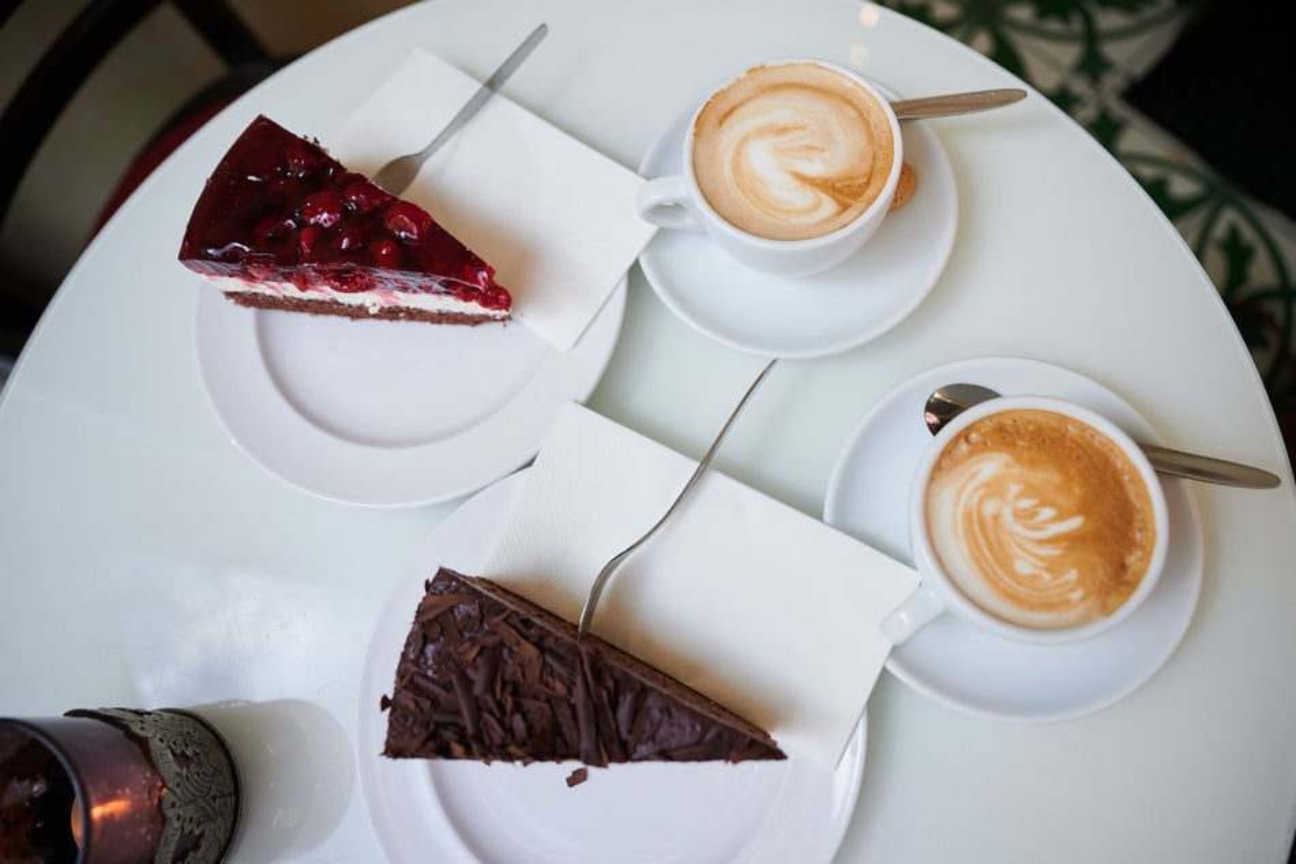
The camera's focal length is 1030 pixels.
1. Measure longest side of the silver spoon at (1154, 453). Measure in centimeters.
About 14 centimetres, I think.
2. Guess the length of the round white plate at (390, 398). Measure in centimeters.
My estimate is 17 centimetres.
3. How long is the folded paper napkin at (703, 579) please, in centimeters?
Maybe 16 centimetres.
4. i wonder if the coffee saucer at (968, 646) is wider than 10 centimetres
yes
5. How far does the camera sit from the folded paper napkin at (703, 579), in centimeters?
That's 41 centimetres.
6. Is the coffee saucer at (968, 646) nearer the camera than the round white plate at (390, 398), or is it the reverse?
The coffee saucer is the nearer one.
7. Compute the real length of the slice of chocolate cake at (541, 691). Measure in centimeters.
About 15 centimetres.
